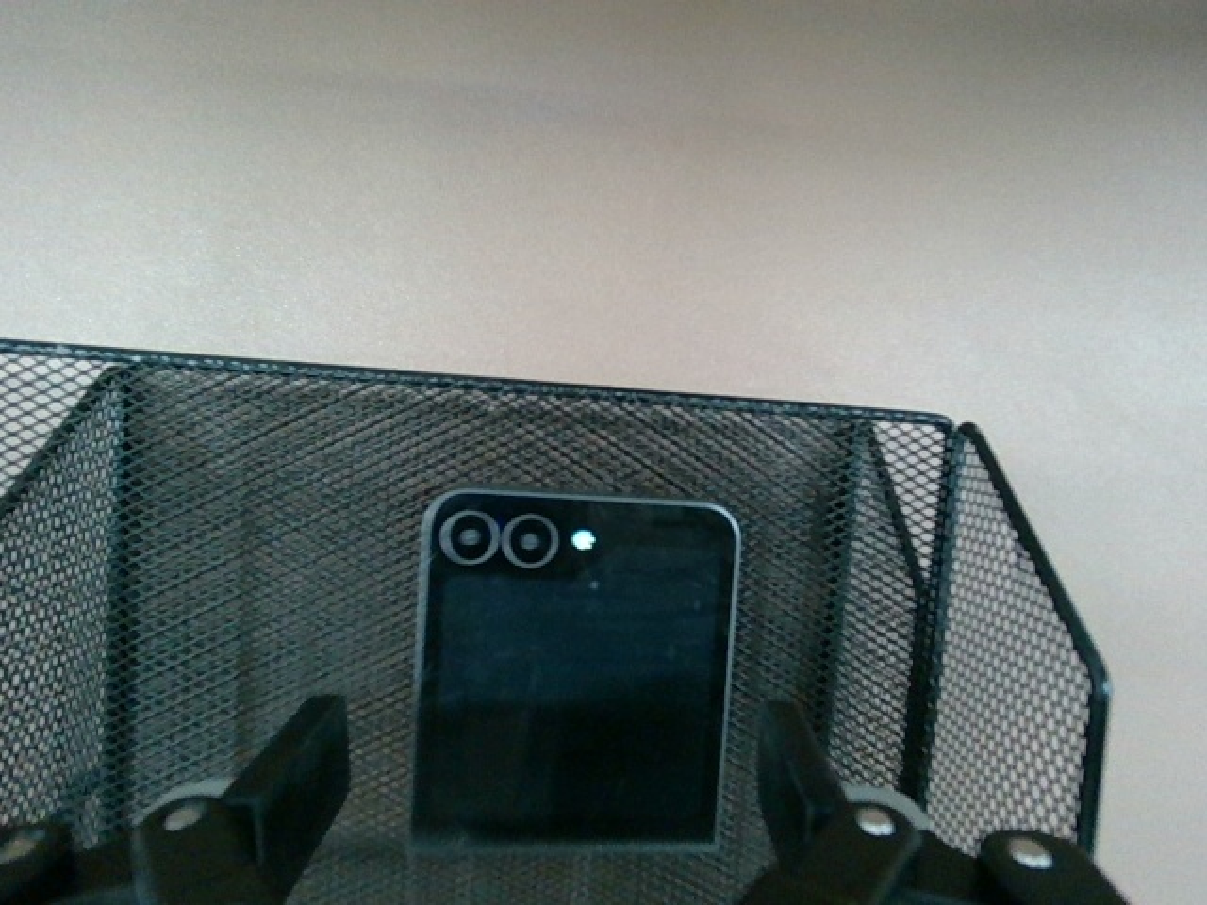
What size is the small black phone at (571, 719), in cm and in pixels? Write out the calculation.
Physical span ~ 8.1 cm
Opposite edges: (565, 845), (584, 497)
Apparent span = sqrt((584 - 565)**2 + (845 - 497)**2) = 349 px
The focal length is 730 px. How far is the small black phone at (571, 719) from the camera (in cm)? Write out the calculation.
Depth = focal length * physical span / apparent span = 730 * 8.1 / 349 = 16.9 cm
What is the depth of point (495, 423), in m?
0.242
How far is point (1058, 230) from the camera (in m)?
0.259
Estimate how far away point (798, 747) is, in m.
0.127
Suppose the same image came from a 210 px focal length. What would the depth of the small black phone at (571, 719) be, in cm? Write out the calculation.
Depth = focal length * physical span / apparent span = 210 * 8.1 / 349 = 4.9 cm
